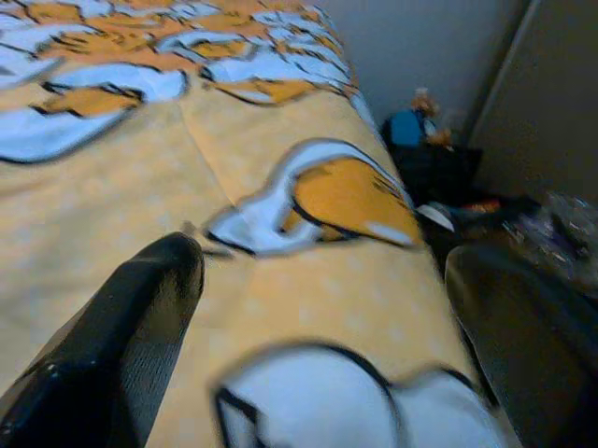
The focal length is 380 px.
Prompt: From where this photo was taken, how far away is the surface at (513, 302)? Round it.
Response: About 8 cm.

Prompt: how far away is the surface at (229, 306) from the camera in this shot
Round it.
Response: Looks like 21 cm.

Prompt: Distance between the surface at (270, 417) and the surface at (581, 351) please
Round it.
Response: Best guess: 15 cm.

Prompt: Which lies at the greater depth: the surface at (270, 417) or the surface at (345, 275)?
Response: The surface at (345, 275) is the more distant one.

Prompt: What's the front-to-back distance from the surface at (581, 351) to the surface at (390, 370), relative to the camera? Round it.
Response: 15 cm, approximately.

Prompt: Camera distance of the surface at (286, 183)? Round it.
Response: The surface at (286, 183) sits about 30 cm away.

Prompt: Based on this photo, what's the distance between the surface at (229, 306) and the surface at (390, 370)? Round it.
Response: Close to 10 cm.

